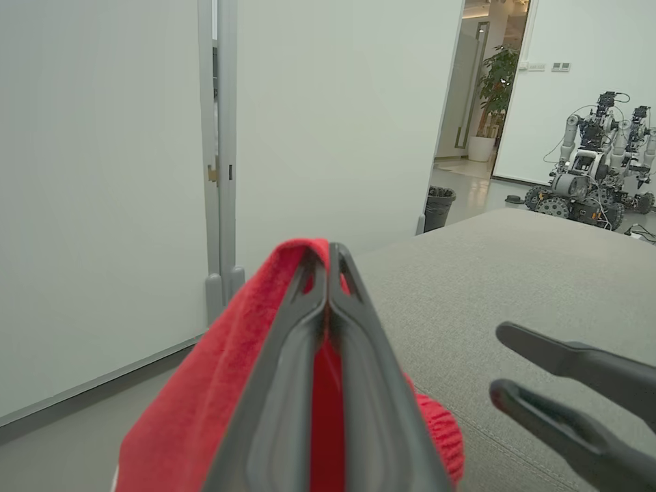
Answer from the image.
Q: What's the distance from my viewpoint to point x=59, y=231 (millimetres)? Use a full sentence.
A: In this image, the depth of point x=59, y=231 is roughly 549 mm.
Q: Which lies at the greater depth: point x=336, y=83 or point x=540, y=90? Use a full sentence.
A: Comparing point x=540, y=90 and point x=336, y=83, the more distant object is point x=540, y=90.
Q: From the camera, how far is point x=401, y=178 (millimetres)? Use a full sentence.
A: The camera sees point x=401, y=178 at a depth of 1281 mm.
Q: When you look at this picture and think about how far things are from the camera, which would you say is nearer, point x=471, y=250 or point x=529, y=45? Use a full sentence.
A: Comparing how far point x=471, y=250 and point x=529, y=45 are from the camera, the nearer is point x=471, y=250.
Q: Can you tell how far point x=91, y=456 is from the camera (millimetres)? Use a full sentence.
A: Point x=91, y=456 sits 593 mm from the camera.
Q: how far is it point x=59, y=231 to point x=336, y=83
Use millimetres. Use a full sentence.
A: The estimated distance from point x=336, y=83 to point x=59, y=231 is 731 mm.
